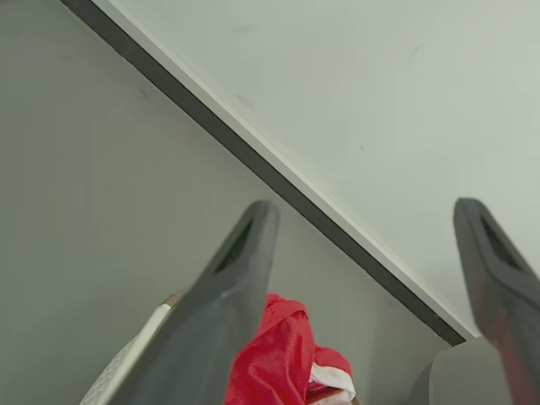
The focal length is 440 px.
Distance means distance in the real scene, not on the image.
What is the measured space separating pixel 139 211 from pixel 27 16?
1.108ft

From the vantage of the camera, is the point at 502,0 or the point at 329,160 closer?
the point at 502,0

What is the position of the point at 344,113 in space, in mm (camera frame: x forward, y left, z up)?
(723, -125, 150)

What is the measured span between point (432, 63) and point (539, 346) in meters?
0.646

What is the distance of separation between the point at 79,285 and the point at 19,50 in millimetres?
347

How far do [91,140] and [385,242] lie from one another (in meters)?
0.548

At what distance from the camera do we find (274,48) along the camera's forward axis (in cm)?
69.2

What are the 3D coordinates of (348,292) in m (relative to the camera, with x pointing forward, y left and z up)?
(0.863, -0.155, -0.179)

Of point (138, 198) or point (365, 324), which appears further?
point (365, 324)

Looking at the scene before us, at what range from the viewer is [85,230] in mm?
596

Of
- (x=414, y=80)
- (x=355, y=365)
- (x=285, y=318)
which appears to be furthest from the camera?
(x=355, y=365)

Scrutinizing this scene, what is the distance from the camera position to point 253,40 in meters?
0.695

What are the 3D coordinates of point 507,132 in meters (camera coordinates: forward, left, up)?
(0.653, -0.386, 0.113)

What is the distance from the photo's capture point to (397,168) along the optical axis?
29.83 inches

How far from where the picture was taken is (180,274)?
2.123 ft

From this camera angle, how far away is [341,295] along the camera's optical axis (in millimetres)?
843

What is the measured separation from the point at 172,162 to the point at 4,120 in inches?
8.89

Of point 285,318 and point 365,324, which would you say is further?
point 365,324

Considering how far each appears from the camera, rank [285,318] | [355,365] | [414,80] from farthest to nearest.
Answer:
[355,365], [414,80], [285,318]

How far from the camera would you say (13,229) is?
0.544 meters

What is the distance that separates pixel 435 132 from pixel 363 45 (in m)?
0.190

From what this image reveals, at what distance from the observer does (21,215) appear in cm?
55.6

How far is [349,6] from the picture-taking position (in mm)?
617
